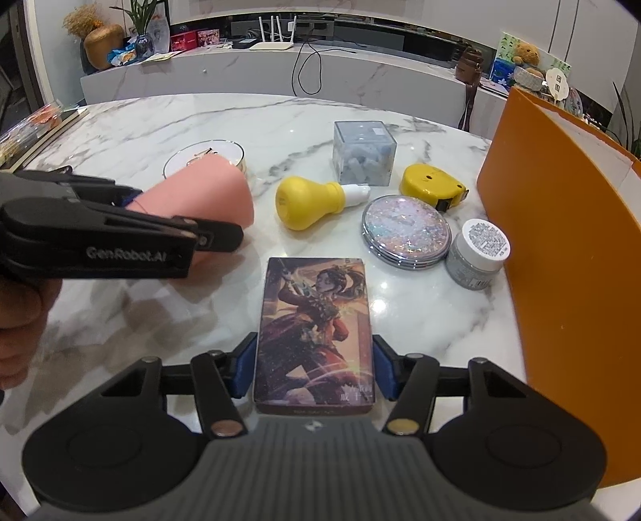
Input: How far away does the flat picture card box seen at (317,329) sit from the point where this was shot? Use cm.
Output: approximately 13.5 cm
Input: How much is the distance from the flat picture card box seen at (317,329) to the tall orange box seen at (561,241)? Use cm.
Output: approximately 15.4 cm
Input: Which is more close to camera, the point at (414,342) or the point at (406,377)?
Output: the point at (406,377)
